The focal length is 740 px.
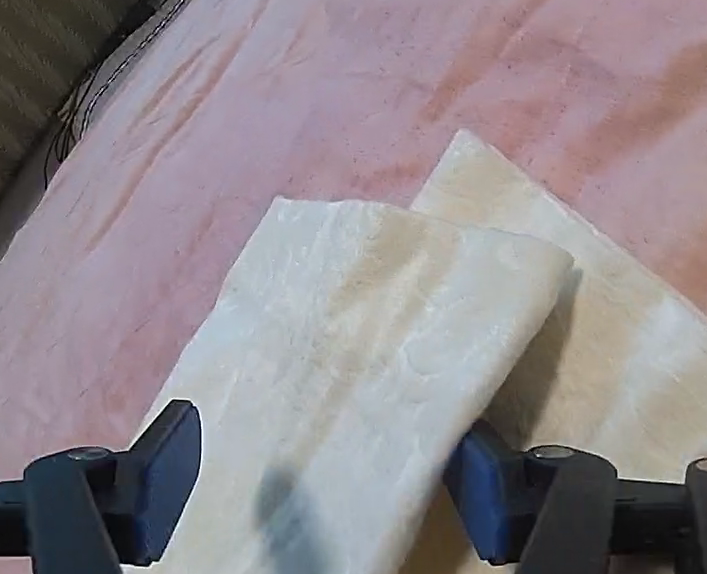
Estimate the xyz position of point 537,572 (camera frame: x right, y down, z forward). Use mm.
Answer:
(18, 28, 69)

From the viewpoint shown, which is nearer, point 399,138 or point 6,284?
point 399,138

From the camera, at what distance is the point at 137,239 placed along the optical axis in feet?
1.312

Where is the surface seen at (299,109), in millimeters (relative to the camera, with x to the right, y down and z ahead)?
(-23, -77, 317)

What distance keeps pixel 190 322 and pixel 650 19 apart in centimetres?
19.7

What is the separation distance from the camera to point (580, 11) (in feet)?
0.646

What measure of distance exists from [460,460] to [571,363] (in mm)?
28

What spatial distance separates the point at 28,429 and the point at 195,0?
0.447 meters

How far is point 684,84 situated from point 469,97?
79 mm

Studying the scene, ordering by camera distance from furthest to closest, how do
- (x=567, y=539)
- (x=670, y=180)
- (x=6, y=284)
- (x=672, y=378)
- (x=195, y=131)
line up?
(x=6, y=284)
(x=195, y=131)
(x=670, y=180)
(x=672, y=378)
(x=567, y=539)

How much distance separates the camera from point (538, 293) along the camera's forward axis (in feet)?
0.414

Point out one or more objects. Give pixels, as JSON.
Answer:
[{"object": "pants", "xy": [389, 334]}]

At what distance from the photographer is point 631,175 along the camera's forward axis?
0.495 feet

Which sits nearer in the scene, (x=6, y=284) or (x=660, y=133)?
(x=660, y=133)

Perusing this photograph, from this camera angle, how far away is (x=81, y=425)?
31.9cm

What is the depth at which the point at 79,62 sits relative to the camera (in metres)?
1.325

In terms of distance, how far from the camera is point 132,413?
28.3 centimetres

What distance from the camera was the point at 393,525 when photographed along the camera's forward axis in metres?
0.113
